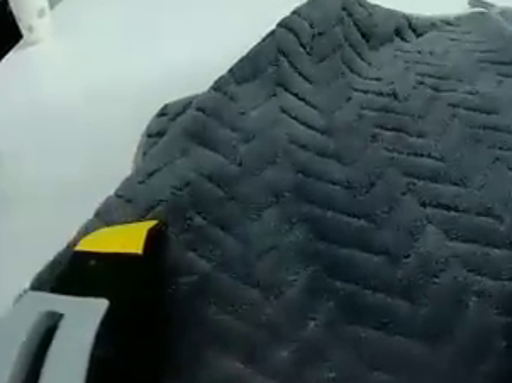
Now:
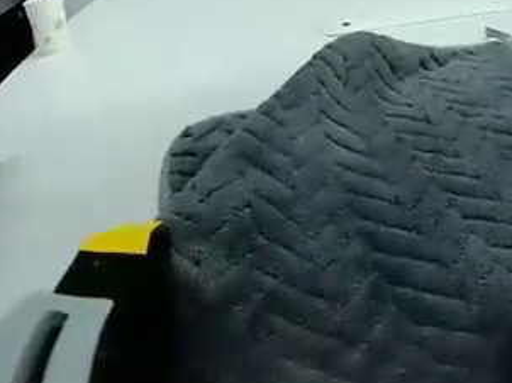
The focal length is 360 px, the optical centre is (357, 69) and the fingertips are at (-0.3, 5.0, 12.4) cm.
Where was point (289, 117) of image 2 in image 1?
[241, 92]
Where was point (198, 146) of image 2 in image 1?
[169, 125]
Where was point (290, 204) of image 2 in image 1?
[234, 182]
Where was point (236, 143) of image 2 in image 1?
[185, 120]
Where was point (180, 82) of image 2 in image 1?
[162, 63]
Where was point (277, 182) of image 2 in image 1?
[221, 159]
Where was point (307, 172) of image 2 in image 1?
[256, 147]
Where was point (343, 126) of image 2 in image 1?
[302, 100]
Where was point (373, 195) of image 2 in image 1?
[324, 178]
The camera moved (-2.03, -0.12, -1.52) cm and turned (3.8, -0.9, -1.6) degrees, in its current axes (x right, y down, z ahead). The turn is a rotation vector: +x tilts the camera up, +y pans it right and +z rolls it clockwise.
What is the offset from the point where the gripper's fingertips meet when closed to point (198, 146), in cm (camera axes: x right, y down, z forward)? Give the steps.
Same point in image 1: (169, 125)
Lens distortion: too large to triangulate
Estimated depth ≈ 20.2 cm
Right of the camera ≈ -9.8 cm
Down from the camera ≈ 4.7 cm
From the fingertips = (right, down, depth) - fingertips = (-9.8, 4.7, 20.2) - (-0.3, 5.0, 12.4) = (-9.5, -0.3, 7.8) cm
Would the fingertips close on that exact spot? no
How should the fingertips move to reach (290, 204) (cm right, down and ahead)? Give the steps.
Same point in image 1: (234, 182)
Lens distortion: too large to triangulate
Estimated depth ≈ 15.6 cm
Right of the camera ≈ -3.1 cm
Down from the camera ≈ 6.2 cm
From the fingertips = (right, down, depth) - fingertips = (-3.1, 6.2, 15.6) - (-0.3, 5.0, 12.4) = (-2.8, 1.2, 3.2) cm
Would the fingertips close on that exact spot? no
